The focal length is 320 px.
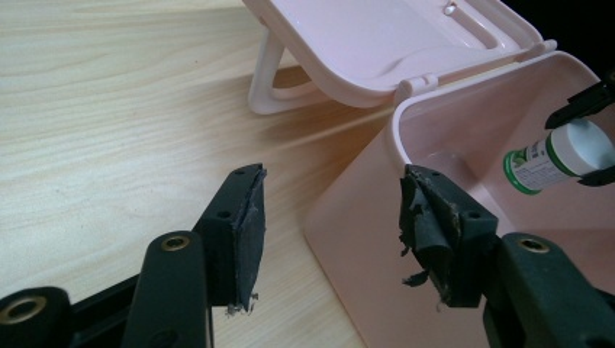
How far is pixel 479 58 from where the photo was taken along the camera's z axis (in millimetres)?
221

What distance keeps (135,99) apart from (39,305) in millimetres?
213

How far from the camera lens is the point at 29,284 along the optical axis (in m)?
0.166

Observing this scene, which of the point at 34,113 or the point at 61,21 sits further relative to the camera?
the point at 61,21

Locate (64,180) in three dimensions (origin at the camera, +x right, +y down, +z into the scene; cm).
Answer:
(-15.0, 0.4, 19.3)

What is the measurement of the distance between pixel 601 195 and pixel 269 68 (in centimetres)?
27.2

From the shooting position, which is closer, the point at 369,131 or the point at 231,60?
the point at 231,60

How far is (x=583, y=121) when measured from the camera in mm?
219

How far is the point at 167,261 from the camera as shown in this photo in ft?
0.208

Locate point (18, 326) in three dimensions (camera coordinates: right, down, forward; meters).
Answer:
(-0.046, 0.024, 0.050)

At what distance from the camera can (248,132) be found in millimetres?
256

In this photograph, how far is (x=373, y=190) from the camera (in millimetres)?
152

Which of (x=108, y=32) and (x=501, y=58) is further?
(x=108, y=32)

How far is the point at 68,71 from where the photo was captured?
8.88 inches

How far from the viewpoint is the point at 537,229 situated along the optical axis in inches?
11.49

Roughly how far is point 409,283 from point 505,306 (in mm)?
83

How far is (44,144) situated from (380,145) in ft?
0.684

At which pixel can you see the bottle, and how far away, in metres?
[559, 154], 0.214 metres
